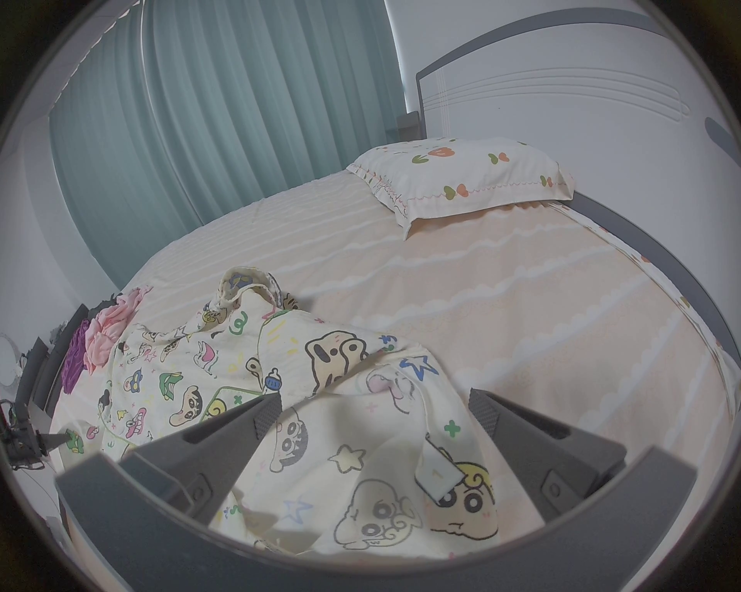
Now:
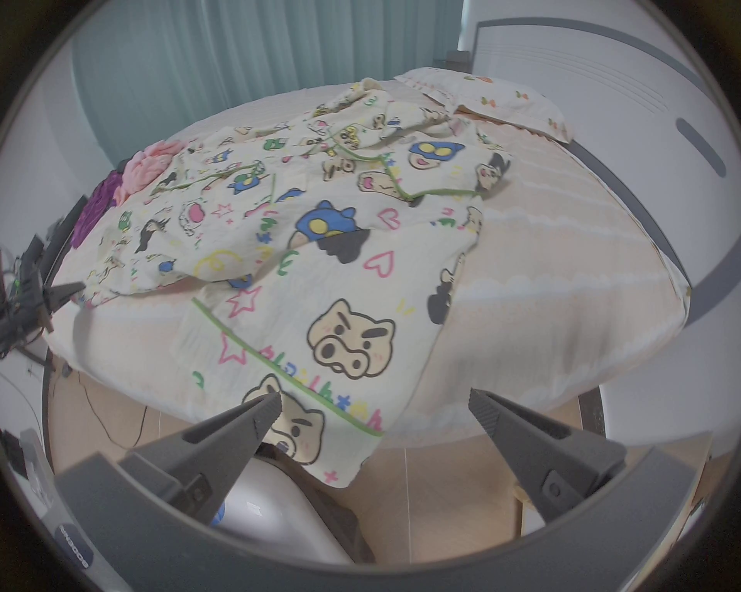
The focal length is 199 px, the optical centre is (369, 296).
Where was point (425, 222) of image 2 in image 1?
out of view
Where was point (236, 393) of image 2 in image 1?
out of view
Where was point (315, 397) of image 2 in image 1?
out of view
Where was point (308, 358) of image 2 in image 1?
out of view
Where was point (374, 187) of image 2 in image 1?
out of view
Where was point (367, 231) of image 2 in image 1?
out of view
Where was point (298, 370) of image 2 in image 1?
out of view
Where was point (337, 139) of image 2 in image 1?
hidden
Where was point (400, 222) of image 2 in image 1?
out of view
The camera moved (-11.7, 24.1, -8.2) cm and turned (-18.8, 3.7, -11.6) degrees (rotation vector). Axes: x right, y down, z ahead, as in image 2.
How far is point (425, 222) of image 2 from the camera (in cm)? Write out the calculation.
Same point in image 1: out of view, so can't triangulate
Depth ~ 12.9 cm
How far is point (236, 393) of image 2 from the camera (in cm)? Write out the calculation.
Same point in image 1: out of view, so can't triangulate
Depth ~ 9.4 cm
